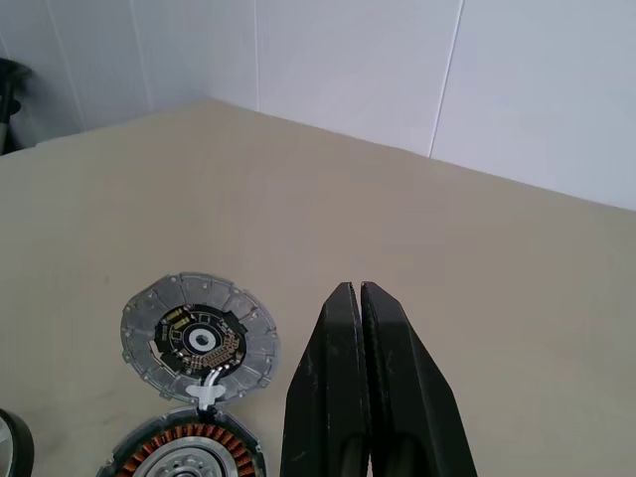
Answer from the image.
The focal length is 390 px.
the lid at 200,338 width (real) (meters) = 0.089
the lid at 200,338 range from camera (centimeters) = 22.5
